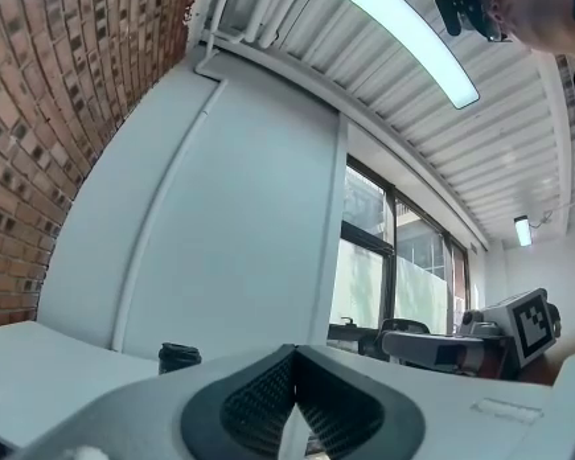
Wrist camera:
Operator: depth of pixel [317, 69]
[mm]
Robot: about 1483 millimetres
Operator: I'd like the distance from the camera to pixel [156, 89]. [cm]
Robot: about 94 centimetres
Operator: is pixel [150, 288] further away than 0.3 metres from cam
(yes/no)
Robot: yes
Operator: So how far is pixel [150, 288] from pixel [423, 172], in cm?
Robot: about 263 centimetres
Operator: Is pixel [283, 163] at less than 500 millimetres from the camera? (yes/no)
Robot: no
